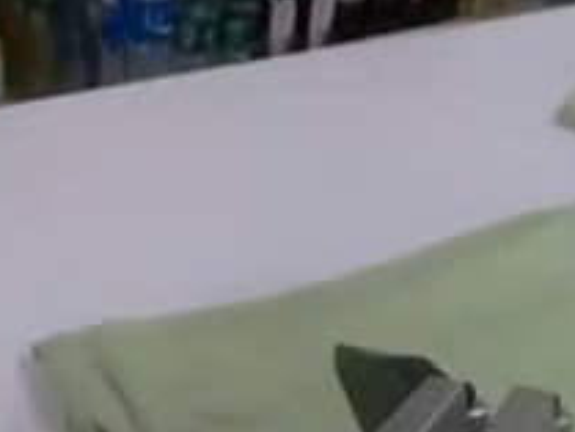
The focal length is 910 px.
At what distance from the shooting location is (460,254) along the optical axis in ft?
1.319

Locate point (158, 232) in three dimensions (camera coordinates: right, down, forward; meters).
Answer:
(-0.057, 0.007, 0.392)

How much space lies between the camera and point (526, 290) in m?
0.389

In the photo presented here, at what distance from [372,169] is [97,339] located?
0.180 m

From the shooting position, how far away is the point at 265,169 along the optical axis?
0.444 metres

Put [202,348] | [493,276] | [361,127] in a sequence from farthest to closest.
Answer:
1. [361,127]
2. [493,276]
3. [202,348]

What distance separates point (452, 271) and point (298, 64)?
193mm

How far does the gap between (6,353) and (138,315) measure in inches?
2.08

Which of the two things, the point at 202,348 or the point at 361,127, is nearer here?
the point at 202,348

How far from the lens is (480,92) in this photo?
0.537 metres

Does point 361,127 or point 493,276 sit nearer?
point 493,276

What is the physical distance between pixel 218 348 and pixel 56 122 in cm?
17.9

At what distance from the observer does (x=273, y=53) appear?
1.464 meters

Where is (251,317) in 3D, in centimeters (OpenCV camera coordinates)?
(-1.5, 3.8, 35.2)

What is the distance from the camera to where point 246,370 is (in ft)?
1.083

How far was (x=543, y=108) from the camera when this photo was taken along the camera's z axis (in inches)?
20.84

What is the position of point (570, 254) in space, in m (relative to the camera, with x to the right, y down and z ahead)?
(0.116, 0.015, 0.413)

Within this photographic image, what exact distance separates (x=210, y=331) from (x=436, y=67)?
27.8 cm

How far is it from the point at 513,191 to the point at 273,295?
14.9 cm

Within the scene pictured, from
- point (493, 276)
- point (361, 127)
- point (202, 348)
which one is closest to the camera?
point (202, 348)

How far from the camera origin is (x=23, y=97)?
122.0 cm

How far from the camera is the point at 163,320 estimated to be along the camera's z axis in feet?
1.132
